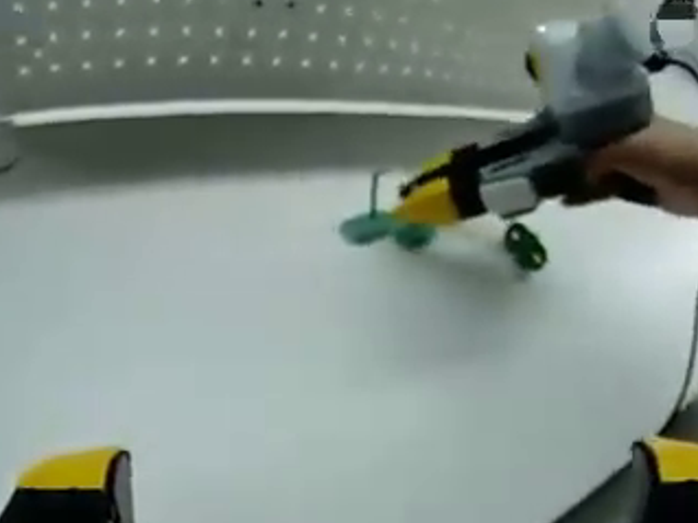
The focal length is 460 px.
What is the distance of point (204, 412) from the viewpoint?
0.729 ft

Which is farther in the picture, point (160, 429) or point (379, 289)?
point (379, 289)

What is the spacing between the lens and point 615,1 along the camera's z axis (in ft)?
1.361

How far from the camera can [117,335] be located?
0.231 m

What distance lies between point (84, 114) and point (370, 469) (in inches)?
13.03

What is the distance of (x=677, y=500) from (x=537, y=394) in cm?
22.8

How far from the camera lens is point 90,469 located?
0.085 metres

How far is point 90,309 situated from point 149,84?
0.619ft

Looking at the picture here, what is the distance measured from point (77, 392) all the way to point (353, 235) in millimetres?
207

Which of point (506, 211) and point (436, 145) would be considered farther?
point (436, 145)

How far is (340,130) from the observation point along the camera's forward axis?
405 millimetres

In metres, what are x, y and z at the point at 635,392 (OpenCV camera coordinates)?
(0.224, 0.108, 0.308)

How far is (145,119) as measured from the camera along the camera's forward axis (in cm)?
34.1

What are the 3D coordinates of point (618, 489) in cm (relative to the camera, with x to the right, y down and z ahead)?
(18.3, 16.3, 25.7)

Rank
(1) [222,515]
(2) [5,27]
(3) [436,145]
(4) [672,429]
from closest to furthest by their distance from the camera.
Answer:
(1) [222,515] → (2) [5,27] → (4) [672,429] → (3) [436,145]

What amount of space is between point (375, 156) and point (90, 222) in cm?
23.8

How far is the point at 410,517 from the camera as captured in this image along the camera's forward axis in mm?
215

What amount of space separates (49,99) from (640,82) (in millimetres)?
411

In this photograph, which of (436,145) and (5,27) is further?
(436,145)

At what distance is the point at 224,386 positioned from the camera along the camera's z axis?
0.769 ft

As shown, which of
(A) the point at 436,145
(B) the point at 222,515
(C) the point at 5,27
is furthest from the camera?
(A) the point at 436,145

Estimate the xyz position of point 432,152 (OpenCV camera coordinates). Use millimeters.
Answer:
(78, -103, 426)

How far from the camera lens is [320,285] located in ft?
0.965
